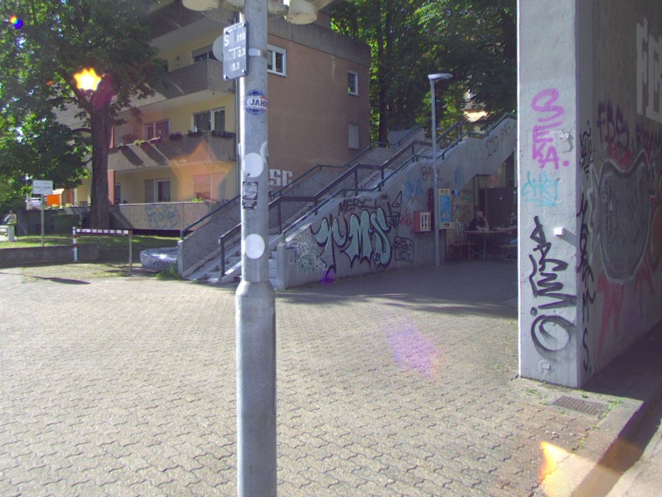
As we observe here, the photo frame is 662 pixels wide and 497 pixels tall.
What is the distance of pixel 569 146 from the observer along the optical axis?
4914mm

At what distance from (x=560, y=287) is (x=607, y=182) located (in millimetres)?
1228

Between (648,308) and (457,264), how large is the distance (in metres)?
6.69

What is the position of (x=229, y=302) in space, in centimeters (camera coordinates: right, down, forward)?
(-159, 81, 832)

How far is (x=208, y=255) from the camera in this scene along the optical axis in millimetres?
12379

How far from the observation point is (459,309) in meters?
8.09

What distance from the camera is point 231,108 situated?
72.8 ft

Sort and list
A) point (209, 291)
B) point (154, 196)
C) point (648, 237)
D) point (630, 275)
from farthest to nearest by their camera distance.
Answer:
point (154, 196) > point (209, 291) > point (648, 237) > point (630, 275)

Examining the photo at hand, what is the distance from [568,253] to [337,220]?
254 inches

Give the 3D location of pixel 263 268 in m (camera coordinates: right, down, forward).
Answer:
(-1.41, 0.40, 11.13)

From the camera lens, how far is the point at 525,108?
5090mm

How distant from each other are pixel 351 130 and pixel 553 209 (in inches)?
942

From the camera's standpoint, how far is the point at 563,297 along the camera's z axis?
505 cm

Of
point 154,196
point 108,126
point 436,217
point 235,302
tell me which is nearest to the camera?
point 235,302

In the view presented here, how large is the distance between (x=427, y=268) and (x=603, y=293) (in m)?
7.62

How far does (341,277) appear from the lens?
11.1m

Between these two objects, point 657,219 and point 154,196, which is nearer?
point 657,219

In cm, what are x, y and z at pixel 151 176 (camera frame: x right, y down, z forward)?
(-903, -346, 2596)

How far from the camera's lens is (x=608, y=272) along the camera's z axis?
558cm

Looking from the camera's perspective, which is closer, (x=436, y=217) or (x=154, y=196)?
(x=436, y=217)

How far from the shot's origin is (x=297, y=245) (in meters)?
10.1

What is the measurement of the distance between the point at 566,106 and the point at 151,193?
23995 millimetres

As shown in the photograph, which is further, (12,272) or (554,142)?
(12,272)
